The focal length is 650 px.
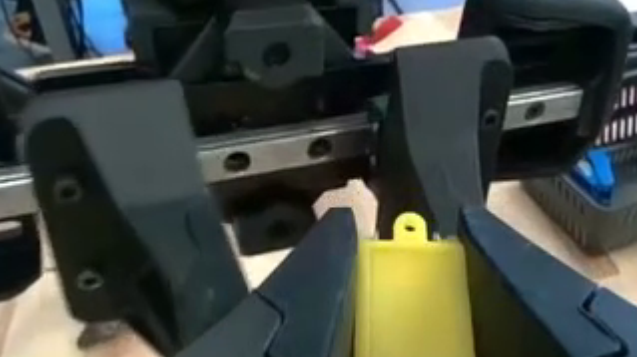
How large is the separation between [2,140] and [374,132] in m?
0.084

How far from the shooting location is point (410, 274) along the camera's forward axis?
0.092 meters

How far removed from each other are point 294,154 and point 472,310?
7.7cm

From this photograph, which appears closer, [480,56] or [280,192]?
[480,56]

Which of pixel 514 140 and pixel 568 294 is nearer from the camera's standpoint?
pixel 568 294

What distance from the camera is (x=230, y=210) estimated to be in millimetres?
172

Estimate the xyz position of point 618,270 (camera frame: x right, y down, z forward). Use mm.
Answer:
(176, 54, 375)

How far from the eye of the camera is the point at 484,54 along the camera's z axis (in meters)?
0.142

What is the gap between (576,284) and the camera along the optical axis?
7.5 cm

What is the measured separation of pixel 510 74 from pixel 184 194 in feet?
0.256

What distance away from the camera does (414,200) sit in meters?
0.132

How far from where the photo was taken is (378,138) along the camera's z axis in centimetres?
15.5

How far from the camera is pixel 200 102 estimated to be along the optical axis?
0.496ft

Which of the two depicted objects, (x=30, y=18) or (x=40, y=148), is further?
(x=30, y=18)

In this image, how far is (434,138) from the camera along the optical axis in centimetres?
13.4

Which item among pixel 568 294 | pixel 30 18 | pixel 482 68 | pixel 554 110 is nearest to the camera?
pixel 568 294

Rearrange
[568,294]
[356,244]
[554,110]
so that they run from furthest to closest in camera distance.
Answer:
[554,110]
[356,244]
[568,294]

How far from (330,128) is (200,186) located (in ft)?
0.150

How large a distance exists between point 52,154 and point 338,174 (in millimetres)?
73

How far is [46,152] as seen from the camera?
0.124m

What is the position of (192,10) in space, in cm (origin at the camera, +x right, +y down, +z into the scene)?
(-3.0, -4.0, 15.4)

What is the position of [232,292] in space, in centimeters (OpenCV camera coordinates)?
(-1.4, 1.9, 11.0)

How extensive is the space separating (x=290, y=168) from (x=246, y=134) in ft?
0.055
